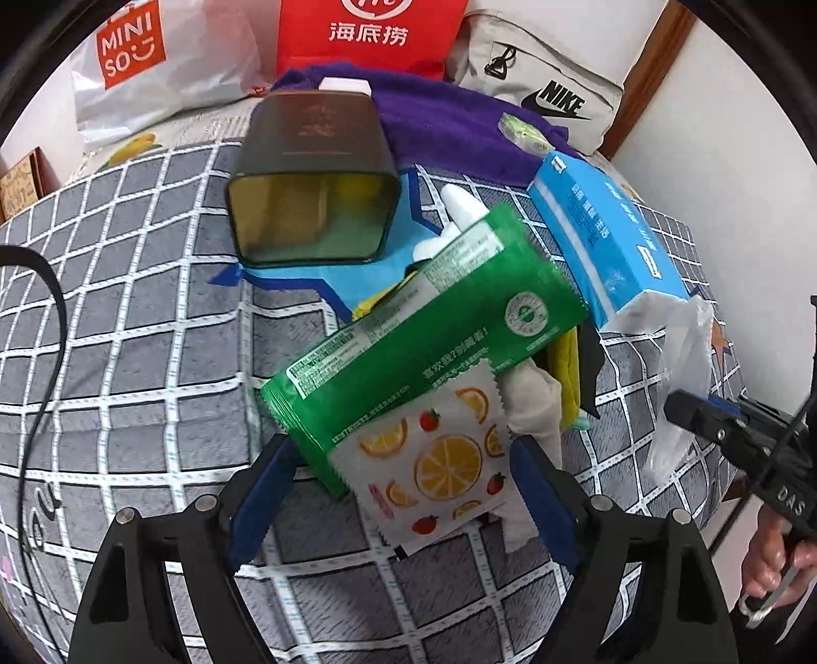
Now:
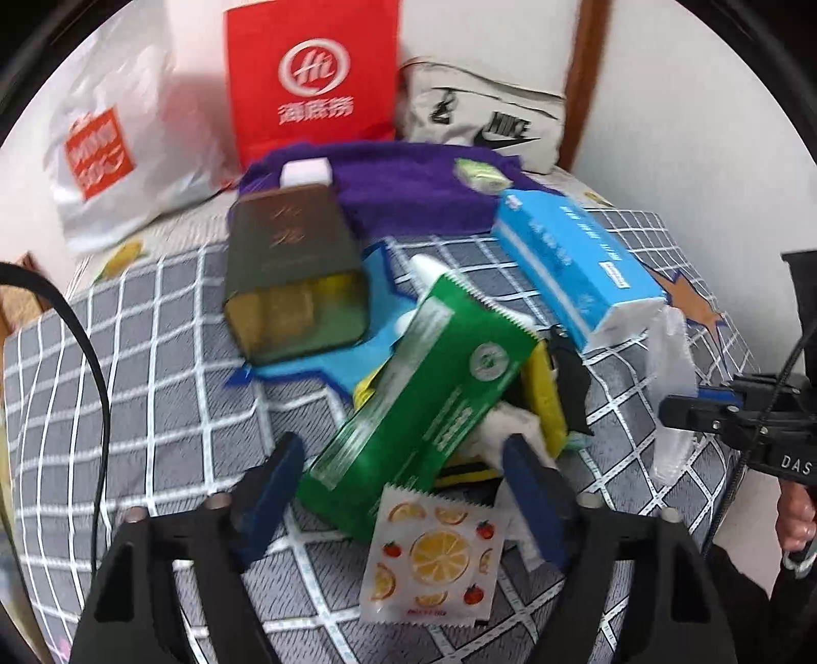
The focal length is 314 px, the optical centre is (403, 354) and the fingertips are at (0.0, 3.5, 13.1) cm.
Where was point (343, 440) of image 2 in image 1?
[333, 347]
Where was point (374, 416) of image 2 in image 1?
[376, 330]
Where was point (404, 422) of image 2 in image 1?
[407, 349]
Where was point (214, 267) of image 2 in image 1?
[228, 158]
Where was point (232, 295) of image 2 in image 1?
[240, 176]
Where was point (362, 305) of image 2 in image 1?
[383, 221]
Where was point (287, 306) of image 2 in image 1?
[299, 205]
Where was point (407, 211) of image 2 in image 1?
[444, 146]
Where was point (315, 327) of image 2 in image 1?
[324, 234]
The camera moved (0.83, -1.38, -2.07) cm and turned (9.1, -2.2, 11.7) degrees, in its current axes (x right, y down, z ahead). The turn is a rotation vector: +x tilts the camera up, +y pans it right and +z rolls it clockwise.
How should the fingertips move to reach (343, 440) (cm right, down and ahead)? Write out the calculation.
In image 1: (333, 347)
Lens distortion: too large to triangulate
Estimated depth ≈ 13.3 cm
Right of the camera = (x − centre x) × depth / focal length = (343 − 403) × 13.3 / 314 = -2.5 cm
Down from the camera = (y − centre y) × depth / focal length = (440 − 354) × 13.3 / 314 = 3.6 cm
Offset = (right, down, depth) − fingertips = (-2.5, 3.6, 13.3) − (0.0, 3.5, 13.1) = (-2.5, 0.1, 0.2) cm
Between the fingers? maybe
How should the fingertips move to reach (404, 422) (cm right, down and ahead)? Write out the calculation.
In image 1: (407, 349)
Lens distortion: small
With the camera's turn undone = (407, 349) rotated by (-9.1, 2.2, -11.7) degrees = (423, 397)
Shift in y = 397 − 422 = -25 px
Pixels from centre = 397 − 354 = 43 px
Depth = (focal length × move down − pixels from centre × move ahead) / shift = (314 × (-1.38) − 43 × (-2.07)) / (-25) = (-433.32 − (-89.01)) / (-25) = -344.31 / (-25) = 13.8 cm
Right of the camera = (x − centre x) × depth / focal length = (404 − 403) × 13.8 / 314 = 0.0 cm
Down from the camera = (y − centre y) × depth / focal length = (422 − 354) × 13.8 / 314 = 3.0 cm
Offset = (right, down, depth) − fingertips = (0.0, 3.0, 13.8) − (0.0, 3.5, 13.1) = (0.0, -0.5, 0.7) cm
Between the fingers? maybe
